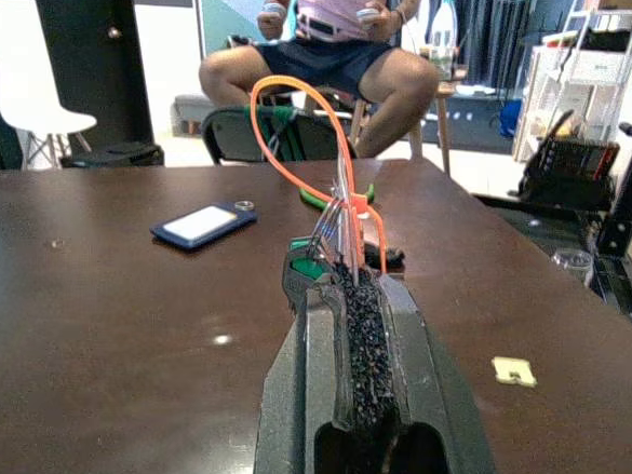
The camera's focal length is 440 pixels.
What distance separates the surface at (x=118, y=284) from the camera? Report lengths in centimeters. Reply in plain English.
Along the camera's viewing axis, the surface at (x=118, y=284) is 43.3cm out.
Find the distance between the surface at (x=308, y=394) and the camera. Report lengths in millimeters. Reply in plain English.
Relative to the camera, the surface at (x=308, y=394) sits at a depth of 71mm.
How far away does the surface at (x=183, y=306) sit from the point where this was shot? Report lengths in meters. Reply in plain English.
The camera is separated from the surface at (x=183, y=306) by 0.399m.
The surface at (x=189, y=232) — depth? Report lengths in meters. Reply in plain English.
The camera is separated from the surface at (x=189, y=232) by 0.513m.
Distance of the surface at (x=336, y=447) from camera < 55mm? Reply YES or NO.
NO.
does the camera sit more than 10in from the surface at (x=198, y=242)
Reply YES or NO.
YES.
